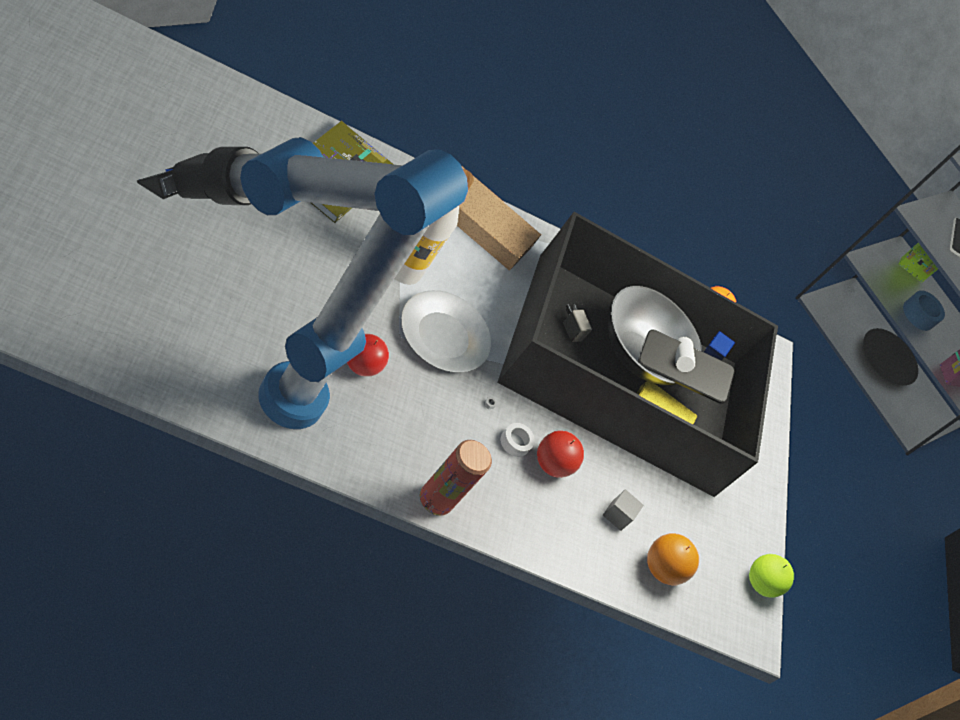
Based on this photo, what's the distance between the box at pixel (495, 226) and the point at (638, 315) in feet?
Straight line: 0.9 ft.
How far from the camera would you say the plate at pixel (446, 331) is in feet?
Close to 6.4 ft.
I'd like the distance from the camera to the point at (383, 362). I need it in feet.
I'd estimate 6.0 ft.
